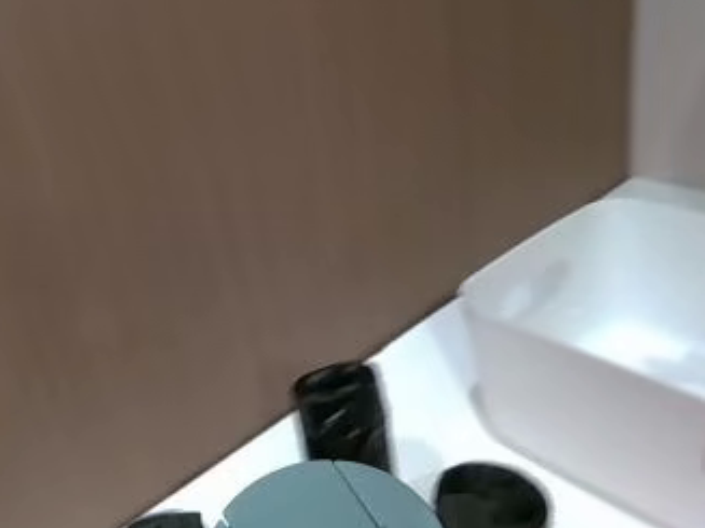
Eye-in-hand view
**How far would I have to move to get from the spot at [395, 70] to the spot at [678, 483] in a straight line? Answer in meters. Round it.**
0.36 meters

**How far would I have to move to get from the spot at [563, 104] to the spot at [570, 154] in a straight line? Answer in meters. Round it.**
0.06 meters

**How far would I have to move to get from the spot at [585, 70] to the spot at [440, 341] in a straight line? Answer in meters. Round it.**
0.32 meters

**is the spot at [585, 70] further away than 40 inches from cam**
Nope

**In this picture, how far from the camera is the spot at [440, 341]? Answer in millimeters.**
751 millimeters

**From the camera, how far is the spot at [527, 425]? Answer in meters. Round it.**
0.59 meters

